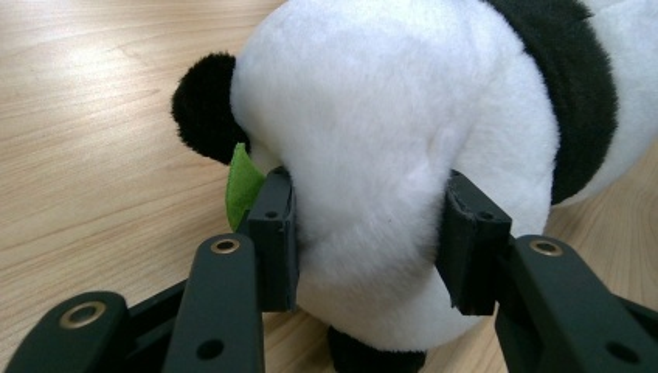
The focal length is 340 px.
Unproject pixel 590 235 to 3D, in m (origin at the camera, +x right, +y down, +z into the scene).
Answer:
(0.180, 0.034, 0.230)

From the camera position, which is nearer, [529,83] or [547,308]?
[547,308]

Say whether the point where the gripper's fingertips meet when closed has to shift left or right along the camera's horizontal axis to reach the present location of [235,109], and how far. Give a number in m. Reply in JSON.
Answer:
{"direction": "left", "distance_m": 0.037}

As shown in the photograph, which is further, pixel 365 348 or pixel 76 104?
pixel 76 104

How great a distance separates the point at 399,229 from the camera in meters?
0.086

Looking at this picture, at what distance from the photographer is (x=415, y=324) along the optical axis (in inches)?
3.82

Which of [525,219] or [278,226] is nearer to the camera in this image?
[278,226]

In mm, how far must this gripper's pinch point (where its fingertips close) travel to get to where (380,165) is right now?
30

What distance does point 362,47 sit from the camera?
0.267 ft

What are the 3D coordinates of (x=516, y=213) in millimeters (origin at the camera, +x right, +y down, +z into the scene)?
(55, 8, 98)

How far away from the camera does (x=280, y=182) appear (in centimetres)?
9.0

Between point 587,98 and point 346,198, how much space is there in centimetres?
8.7

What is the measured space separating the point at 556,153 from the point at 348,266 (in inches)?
2.94

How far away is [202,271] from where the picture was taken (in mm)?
63

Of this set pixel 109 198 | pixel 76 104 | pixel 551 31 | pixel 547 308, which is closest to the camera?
pixel 547 308

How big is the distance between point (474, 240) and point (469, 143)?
32 millimetres

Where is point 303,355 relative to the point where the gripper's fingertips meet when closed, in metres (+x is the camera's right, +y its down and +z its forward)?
(-0.020, 0.064, 0.020)

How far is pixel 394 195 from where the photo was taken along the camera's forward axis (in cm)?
8.4

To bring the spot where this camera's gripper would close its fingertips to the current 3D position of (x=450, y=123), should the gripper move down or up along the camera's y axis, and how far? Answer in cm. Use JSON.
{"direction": "up", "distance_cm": 1.8}

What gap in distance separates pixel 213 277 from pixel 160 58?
0.684ft

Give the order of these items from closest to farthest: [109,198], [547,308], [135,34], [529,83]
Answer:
[547,308], [529,83], [109,198], [135,34]

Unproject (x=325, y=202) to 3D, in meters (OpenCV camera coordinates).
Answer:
(-0.001, 0.004, 0.087)

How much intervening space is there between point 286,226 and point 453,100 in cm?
5.2

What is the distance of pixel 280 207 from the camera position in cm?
7.8

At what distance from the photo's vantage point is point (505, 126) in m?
0.093

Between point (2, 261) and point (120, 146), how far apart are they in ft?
0.220

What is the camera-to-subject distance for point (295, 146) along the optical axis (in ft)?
0.285
